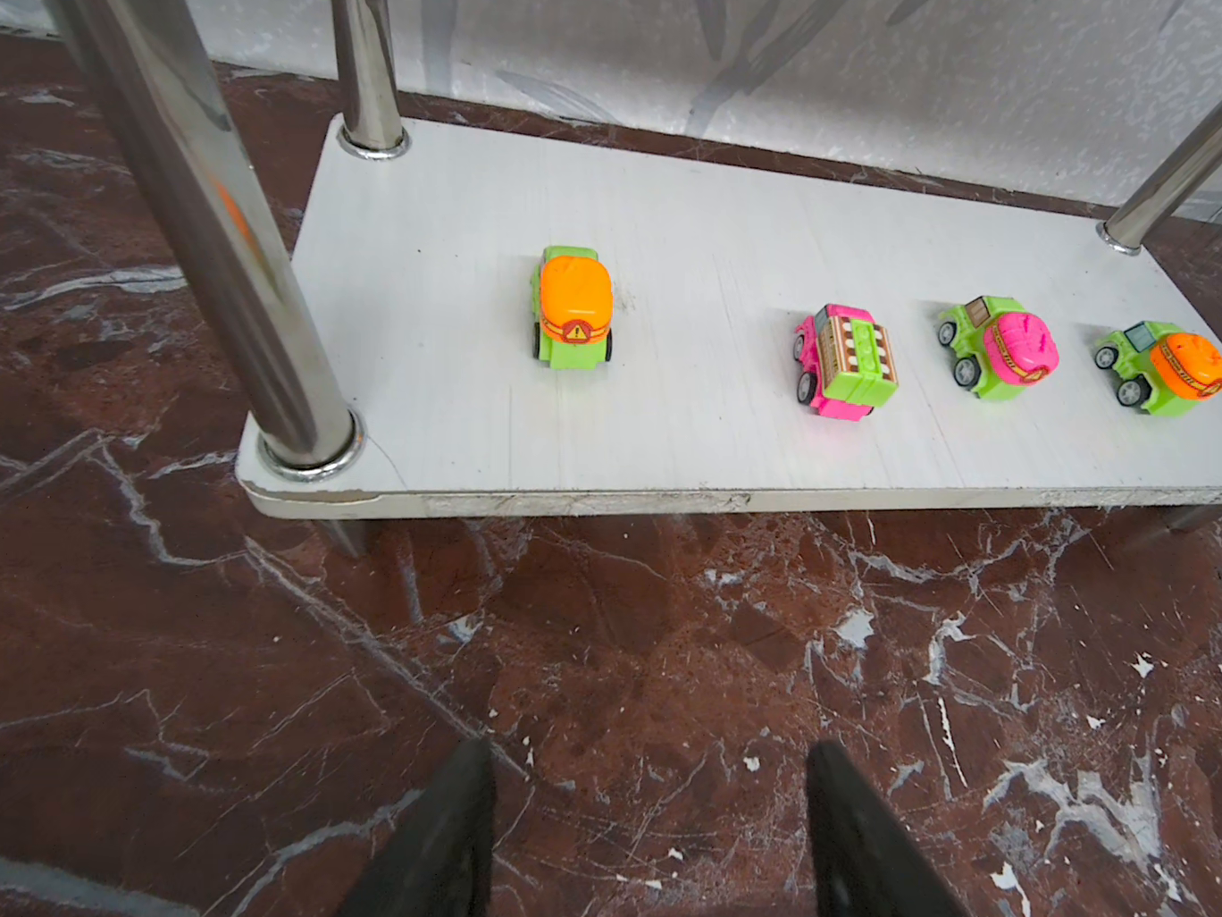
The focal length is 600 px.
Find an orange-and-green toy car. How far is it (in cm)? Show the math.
Pixel: (568, 282)
Endpoints: (533, 307), (613, 307)
Size in pixels = 613 - 533 = 80 px
True size ≈ 2.8 cm
Distance = focal length · true size / size in pixels = 600 · 2.8 / 80 = 21.0 cm
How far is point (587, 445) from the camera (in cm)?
22.0
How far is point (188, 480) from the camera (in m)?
0.245
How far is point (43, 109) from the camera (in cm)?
33.7
